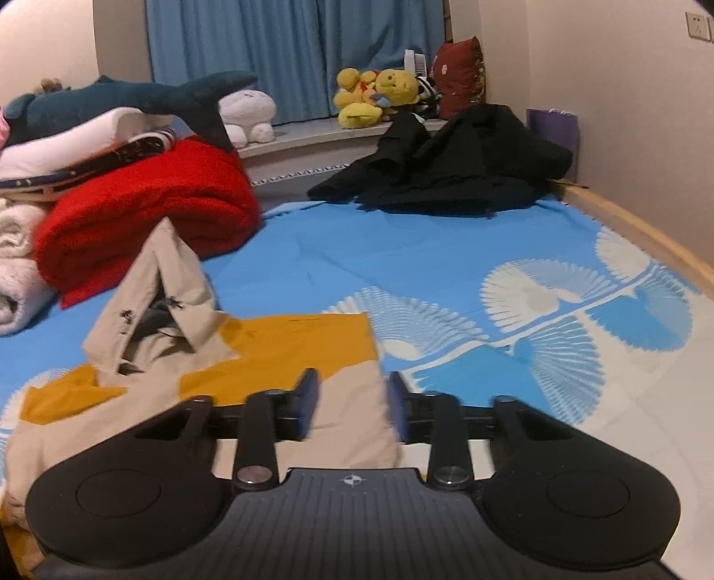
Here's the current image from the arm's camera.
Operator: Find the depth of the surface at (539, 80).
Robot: It's about 104.8 centimetres away.
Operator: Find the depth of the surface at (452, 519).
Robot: It's about 4.5 centimetres away.
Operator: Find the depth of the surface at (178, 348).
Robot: It's about 43.9 centimetres away.
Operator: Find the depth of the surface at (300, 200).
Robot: It's about 90.5 centimetres away.
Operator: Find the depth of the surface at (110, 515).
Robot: It's about 3.6 centimetres away.
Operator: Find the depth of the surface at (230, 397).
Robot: It's about 35.0 centimetres away.
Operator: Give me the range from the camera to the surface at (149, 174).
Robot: 58.3 centimetres from the camera.
